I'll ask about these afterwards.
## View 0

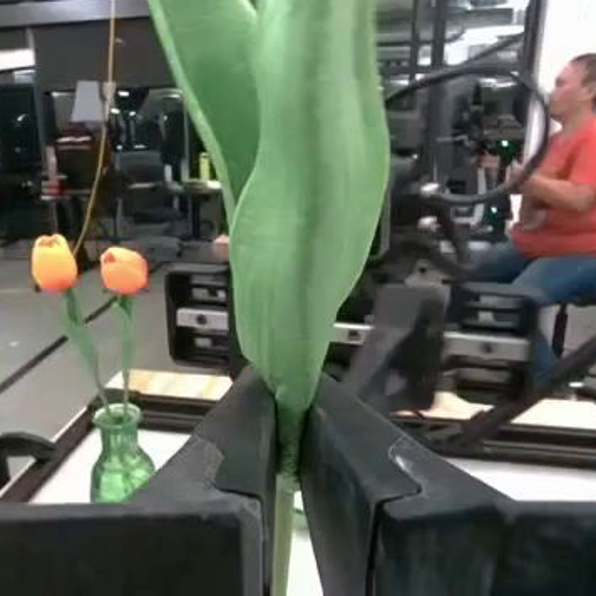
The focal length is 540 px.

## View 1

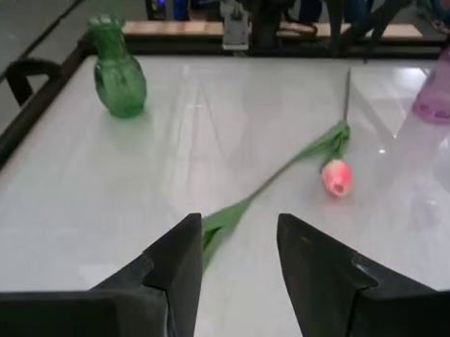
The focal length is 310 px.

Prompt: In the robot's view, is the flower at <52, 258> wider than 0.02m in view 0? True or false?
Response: True.

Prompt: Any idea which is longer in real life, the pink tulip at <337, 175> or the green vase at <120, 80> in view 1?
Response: The green vase.

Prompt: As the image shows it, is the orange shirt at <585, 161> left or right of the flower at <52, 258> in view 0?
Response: Right.

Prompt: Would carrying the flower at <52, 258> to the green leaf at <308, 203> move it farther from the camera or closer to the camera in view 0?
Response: Closer.

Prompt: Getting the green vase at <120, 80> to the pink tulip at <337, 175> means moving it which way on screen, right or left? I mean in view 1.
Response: Right.

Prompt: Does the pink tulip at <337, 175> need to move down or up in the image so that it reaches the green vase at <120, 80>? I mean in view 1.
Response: Up.

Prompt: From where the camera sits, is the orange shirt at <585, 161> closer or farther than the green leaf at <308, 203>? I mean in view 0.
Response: Farther.

